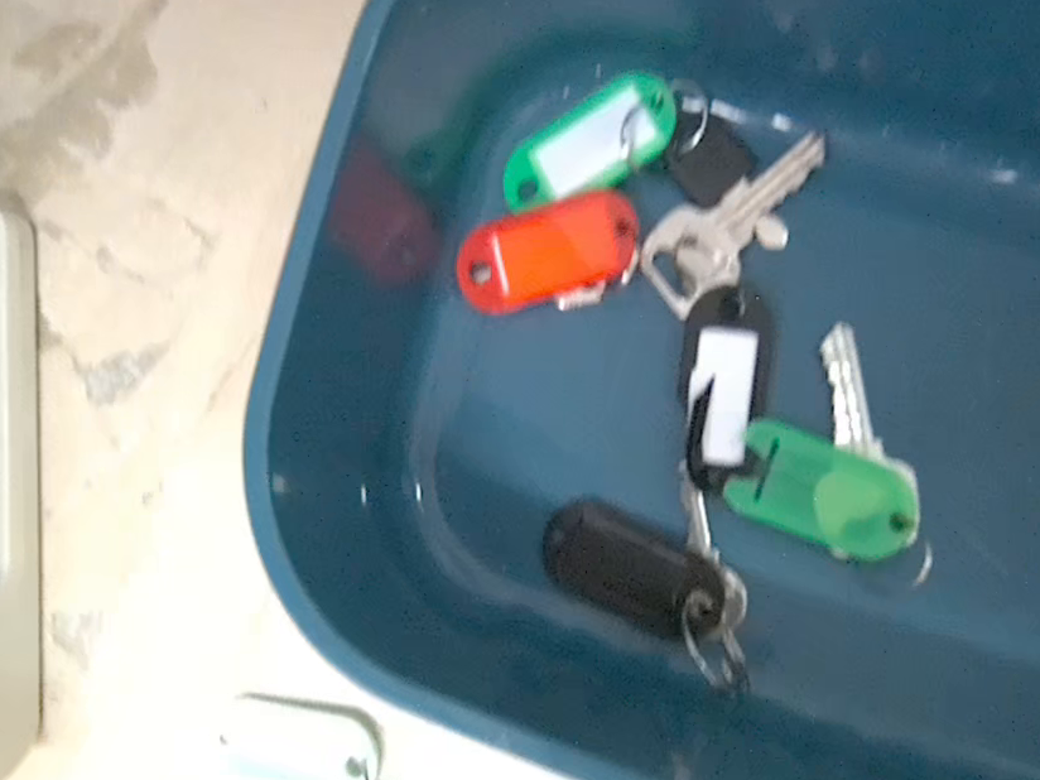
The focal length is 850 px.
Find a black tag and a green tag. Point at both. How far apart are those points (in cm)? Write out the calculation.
Black tag: at (709, 158), depth ≈ 22.2 cm
Green tag: at (608, 138), depth ≈ 22.5 cm
Offset in the image plane ≈ 2.7 cm
Depth offset = 22.5 - 22.2 = 0.3 cm
Distance = √(offset in the image plane² + depth offset²) = √(2.7² + 0.3²) = 2.7 cm
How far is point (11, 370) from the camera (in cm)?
24.3
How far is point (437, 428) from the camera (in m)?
0.231
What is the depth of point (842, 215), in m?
0.222
